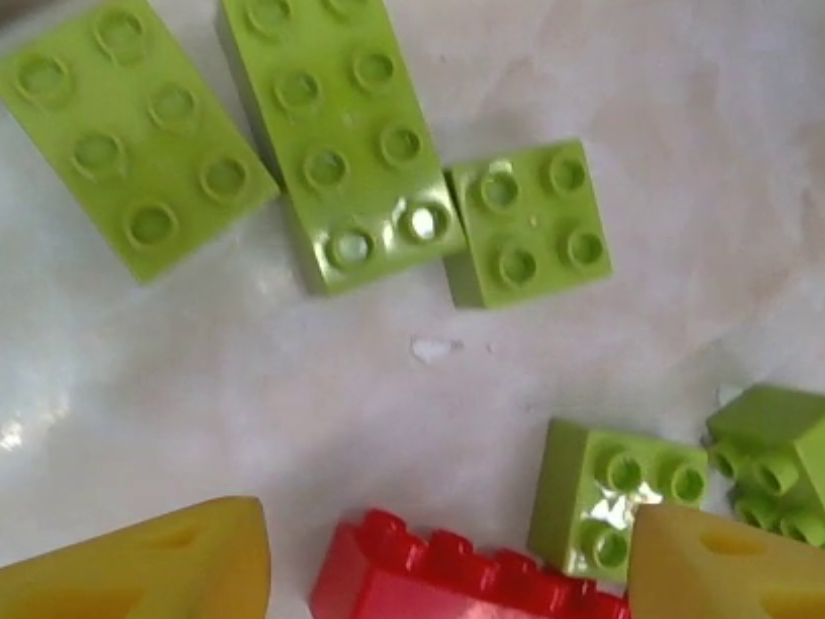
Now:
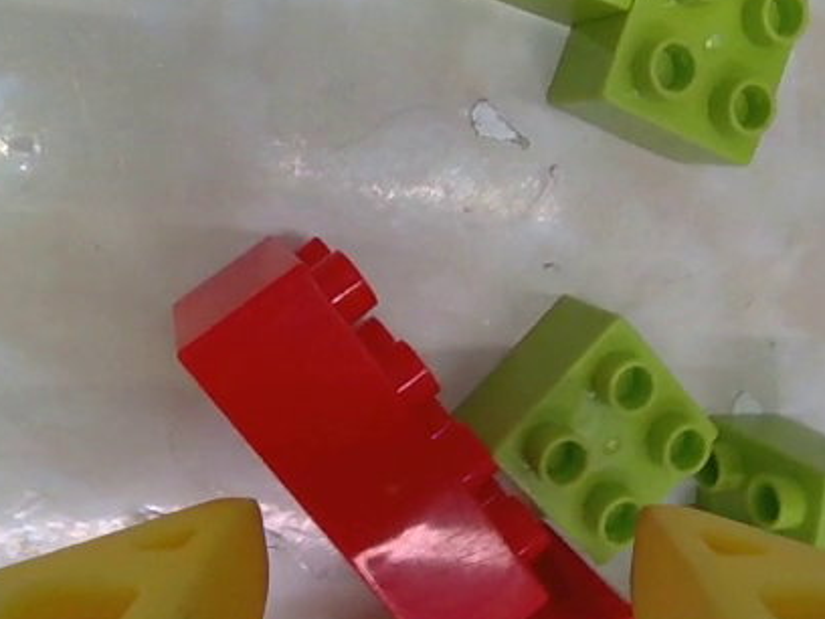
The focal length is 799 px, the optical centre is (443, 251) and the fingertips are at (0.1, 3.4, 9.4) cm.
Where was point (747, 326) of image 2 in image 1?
[692, 343]
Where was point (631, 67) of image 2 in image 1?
[492, 278]
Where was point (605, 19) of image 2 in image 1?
[458, 255]
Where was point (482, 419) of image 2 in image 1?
[546, 543]
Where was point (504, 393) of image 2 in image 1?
[550, 516]
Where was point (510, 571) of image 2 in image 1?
out of view
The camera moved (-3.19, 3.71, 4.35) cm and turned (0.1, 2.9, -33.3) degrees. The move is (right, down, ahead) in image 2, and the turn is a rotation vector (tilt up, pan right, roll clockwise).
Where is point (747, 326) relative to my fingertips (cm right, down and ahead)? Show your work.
Same point in image 1: (692, 343)
Lens distortion: small
Without the rotation = (692, 343) rotated by (-0.1, -2.9, 33.3) degrees = (560, 452)
Parallax in x = 560 - 747 = -187 px
Pixels from centre = 560 - 443 = 117 px
Depth = (focal length * move right - pixels from centre * move ahead) / parallax = (799 * (-3.19) - 117 * 4.35) / (-187) = (-2548.81 - 508.95) / (-187) = -3057.76 / (-187) = 16.4 cm
Right of the camera = (x - centre x) * depth / focal length = (747 - 443) * 16.4 / 799 = 6.2 cm
Down from the camera = (y - centre y) * depth / focal length = (326 - 251) * 16.4 / 799 = 1.5 cm
From the fingertips = (right, down, depth) - fingertips = (6.2, 1.5, 16.4) - (0.1, 3.4, 9.4) = (6.1, -1.9, 7.0) cm
Between the fingers? no
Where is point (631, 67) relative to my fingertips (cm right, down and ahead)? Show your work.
Same point in image 1: (492, 278)
Lens distortion: small
Without the rotation = (492, 278) rotated by (-0.1, -2.9, 33.3) degrees = (431, 290)
Parallax in y = 290 - 67 = 223 px
Pixels from centre = 290 - 251 = 39 px
Depth = (focal length * move down - pixels from centre * move ahead) / parallax = (799 * 3.71 - 39 * 4.35) / 223 = (2964.29 - 169.65) / 223 = 2794.64 / 223 = 12.5 cm
Right of the camera = (x - centre x) * depth / focal length = (631 - 443) * 12.5 / 799 = 2.9 cm
Down from the camera = (y - centre y) * depth / focal length = (67 - 251) * 12.5 / 799 = -2.9 cm
From the fingertips = (right, down, depth) - fingertips = (2.9, -2.9, 12.5) - (0.1, 3.4, 9.4) = (2.8, -6.3, 3.1) cm
Between the fingers? no
